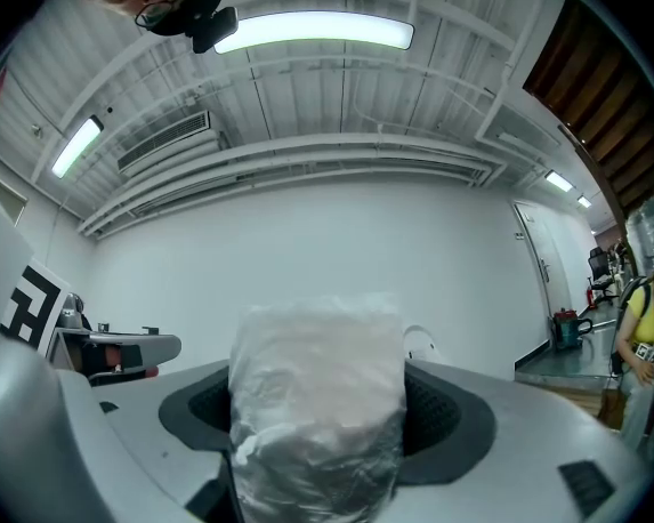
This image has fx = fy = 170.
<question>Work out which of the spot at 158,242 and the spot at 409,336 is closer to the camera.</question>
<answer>That's the spot at 409,336.</answer>
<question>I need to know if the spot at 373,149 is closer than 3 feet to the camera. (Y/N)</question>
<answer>N</answer>
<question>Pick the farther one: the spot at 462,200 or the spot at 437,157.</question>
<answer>That would be the spot at 462,200.</answer>
